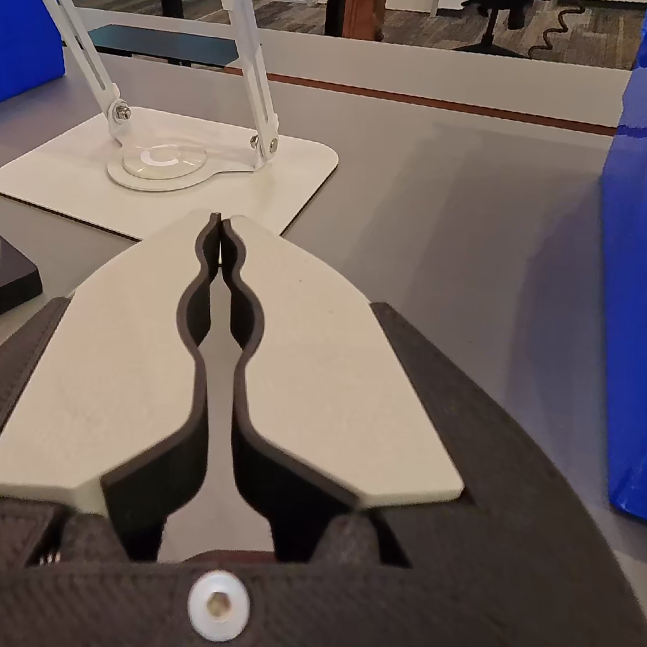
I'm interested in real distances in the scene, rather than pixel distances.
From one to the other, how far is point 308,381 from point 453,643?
0.120 ft

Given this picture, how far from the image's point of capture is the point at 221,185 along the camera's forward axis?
33.9 centimetres

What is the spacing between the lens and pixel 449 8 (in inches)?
142.29

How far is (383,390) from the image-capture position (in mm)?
84

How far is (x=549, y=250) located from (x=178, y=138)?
261mm

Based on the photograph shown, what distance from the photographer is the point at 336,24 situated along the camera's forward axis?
1913 mm

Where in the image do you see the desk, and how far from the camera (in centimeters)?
(467, 233), 32.6 centimeters

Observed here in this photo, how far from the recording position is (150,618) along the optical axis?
0.052 meters

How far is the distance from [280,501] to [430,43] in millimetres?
3603

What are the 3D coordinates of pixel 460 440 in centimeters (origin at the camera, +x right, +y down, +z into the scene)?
(1.8, 1.5, 8.0)

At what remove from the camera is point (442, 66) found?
54.2 cm

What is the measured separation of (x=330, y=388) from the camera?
8.3 centimetres

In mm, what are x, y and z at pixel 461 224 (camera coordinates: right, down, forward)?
(81, -64, 333)

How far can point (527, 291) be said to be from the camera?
0.959ft
